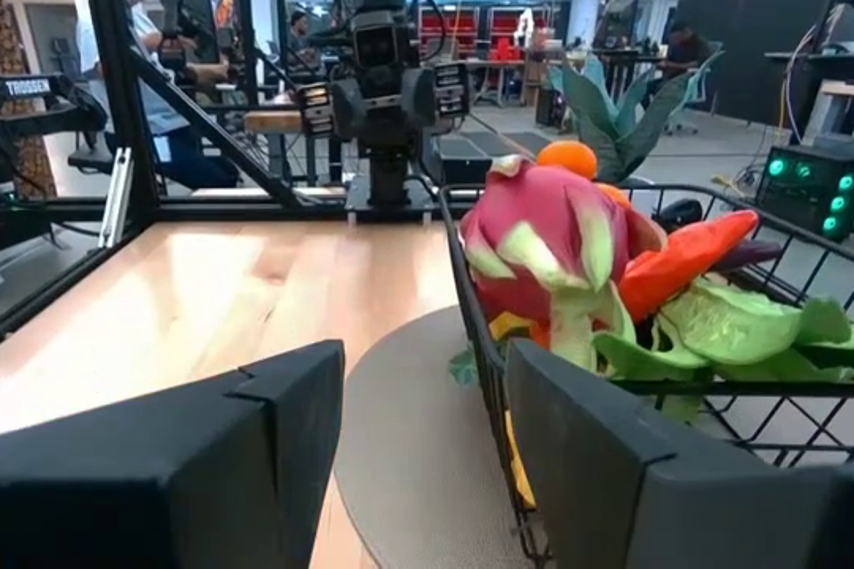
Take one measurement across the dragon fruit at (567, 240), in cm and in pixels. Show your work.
Actual span ≈ 7.2 cm
Edge pixels: (527, 318), (595, 186)
Apparent span = √((595 - 527)² + (318 - 186)²) = 148 px
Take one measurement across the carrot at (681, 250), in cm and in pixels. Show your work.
Actual span ≈ 2.8 cm
Edge pixels: (670, 236), (700, 274)
Apparent span = √((700 - 670)² + (274 - 236)²) = 48 px
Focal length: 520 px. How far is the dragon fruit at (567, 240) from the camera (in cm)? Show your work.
Depth = focal length · actual span / apparent span = 520 · 7.2 / 148 = 25.3 cm
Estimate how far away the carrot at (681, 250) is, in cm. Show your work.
Depth = focal length · actual span / apparent span = 520 · 2.8 / 48 = 30.3 cm
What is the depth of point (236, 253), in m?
0.628
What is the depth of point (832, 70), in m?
3.131
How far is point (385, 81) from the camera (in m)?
0.577
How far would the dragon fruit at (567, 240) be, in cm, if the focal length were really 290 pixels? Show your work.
Depth = focal length · actual span / apparent span = 290 · 7.2 / 148 = 14.1 cm
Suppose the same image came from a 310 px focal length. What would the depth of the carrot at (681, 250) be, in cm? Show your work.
Depth = focal length · actual span / apparent span = 310 · 2.8 / 48 = 18.1 cm
